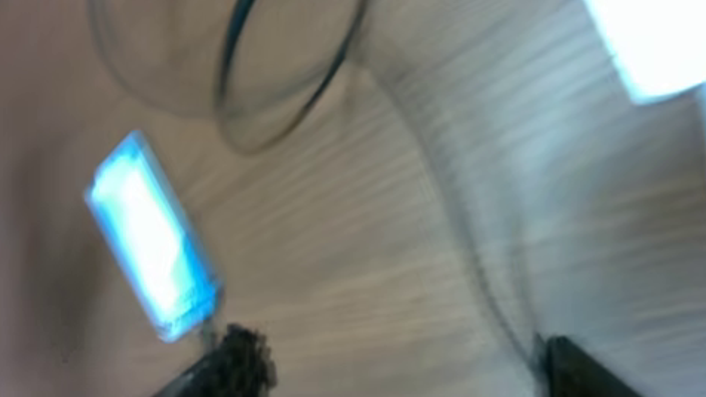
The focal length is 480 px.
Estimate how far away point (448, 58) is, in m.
0.295
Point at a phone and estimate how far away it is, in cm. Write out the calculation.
Location: (131, 199)
Edges: (109, 156), (196, 324)
Span in pixels = √((196 - 109)² + (324 - 156)²) = 189 px
Actual span ≈ 16.6 cm
Distance = focal length · actual span / span in pixels = 480 · 16.6 / 189 = 42.2 cm
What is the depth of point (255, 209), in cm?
37.3
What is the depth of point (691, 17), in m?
0.222
